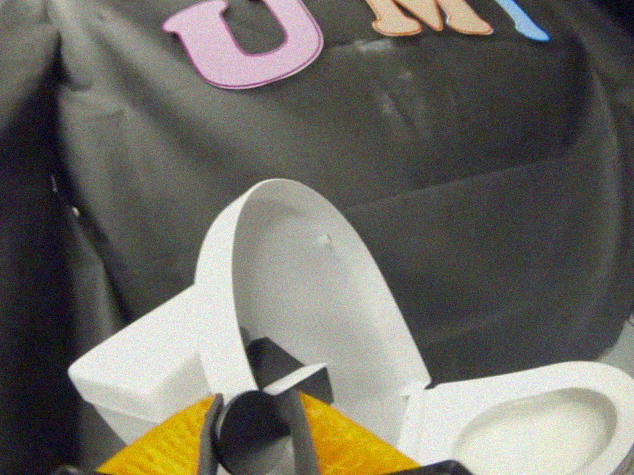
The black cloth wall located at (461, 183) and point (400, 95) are 23.2 centimetres apart.
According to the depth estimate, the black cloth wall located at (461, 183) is 61.2 centimetres from the camera.
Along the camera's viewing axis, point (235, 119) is 58.9 centimetres out.
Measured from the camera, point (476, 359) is 68.4 centimetres away.
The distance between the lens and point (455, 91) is 57.0 centimetres.
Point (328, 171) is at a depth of 60.9 centimetres.
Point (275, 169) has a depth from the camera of 60.8 centimetres.
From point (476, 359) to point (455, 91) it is 70.1 centimetres.
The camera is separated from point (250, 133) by 59.5 centimetres.
